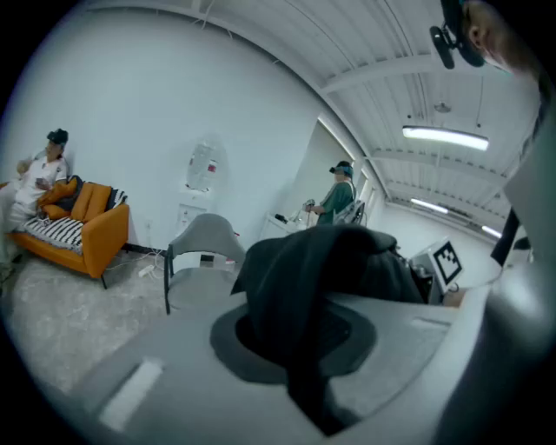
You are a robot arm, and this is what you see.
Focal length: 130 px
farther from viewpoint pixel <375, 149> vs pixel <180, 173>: Pixel <375, 149>.
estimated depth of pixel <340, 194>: 1.56 meters.
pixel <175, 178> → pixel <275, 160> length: 1.28 meters.
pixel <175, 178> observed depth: 1.12 meters.
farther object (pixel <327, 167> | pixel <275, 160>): Pixel <327, 167>.
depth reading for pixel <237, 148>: 1.40 meters.
